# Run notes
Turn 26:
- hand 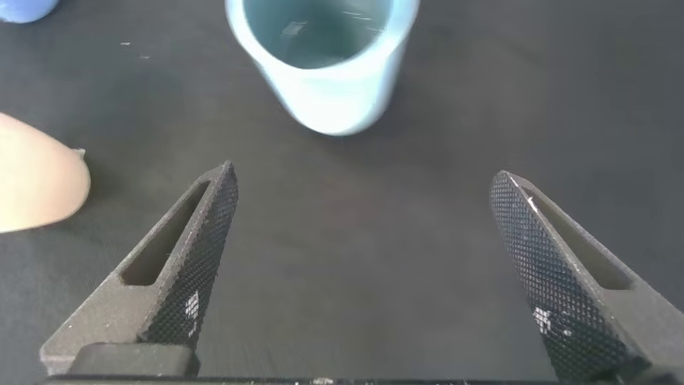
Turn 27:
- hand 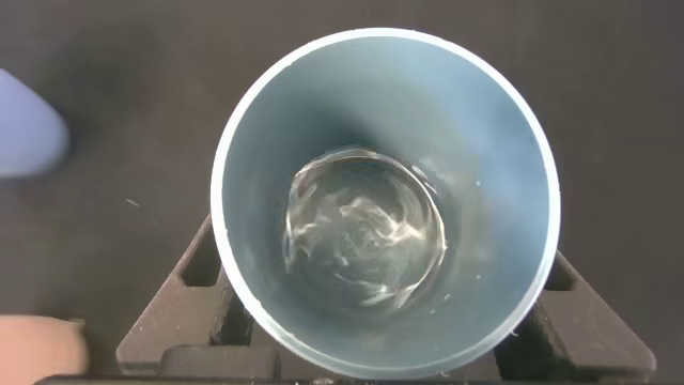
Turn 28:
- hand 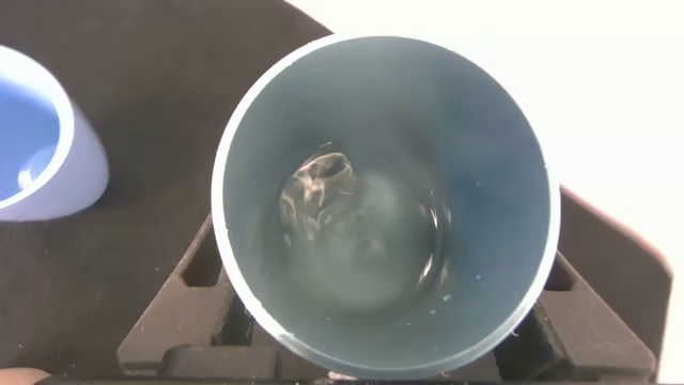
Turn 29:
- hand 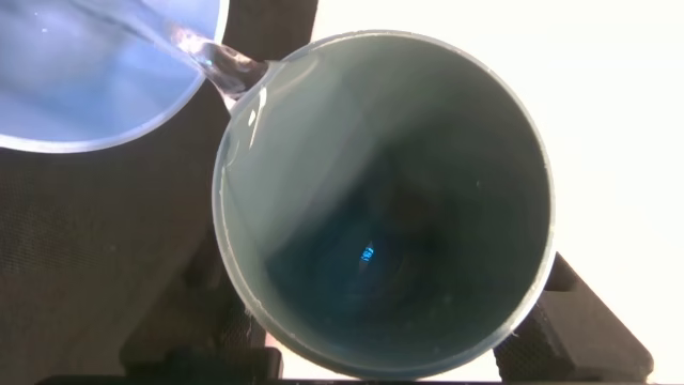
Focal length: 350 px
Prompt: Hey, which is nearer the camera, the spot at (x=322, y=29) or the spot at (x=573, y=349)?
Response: The spot at (x=573, y=349).

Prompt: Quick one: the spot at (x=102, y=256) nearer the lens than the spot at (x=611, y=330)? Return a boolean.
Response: False

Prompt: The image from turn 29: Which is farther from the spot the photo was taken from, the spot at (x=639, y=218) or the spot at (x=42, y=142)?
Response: The spot at (x=639, y=218).

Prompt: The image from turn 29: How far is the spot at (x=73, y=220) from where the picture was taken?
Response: Around 0.191 m.

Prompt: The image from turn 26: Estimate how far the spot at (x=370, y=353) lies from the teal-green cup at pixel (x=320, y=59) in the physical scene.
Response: Around 0.194 m.

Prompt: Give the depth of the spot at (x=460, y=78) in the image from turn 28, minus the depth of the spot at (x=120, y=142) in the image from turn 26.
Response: -0.156 m.

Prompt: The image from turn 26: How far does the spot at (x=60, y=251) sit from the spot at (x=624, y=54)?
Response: Around 0.410 m.

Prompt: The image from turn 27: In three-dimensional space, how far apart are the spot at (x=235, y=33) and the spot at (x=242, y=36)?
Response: Around 0.006 m.

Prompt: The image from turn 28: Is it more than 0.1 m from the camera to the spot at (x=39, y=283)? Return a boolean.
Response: True

